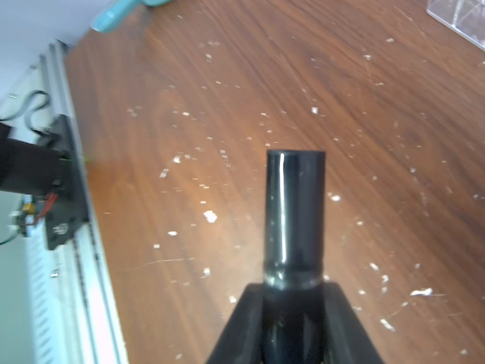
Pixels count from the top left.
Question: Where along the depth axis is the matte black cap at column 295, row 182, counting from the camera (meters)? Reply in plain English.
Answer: From the lens, the matte black cap at column 295, row 182 is about 0.090m away.

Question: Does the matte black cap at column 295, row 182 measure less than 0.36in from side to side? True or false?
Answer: False

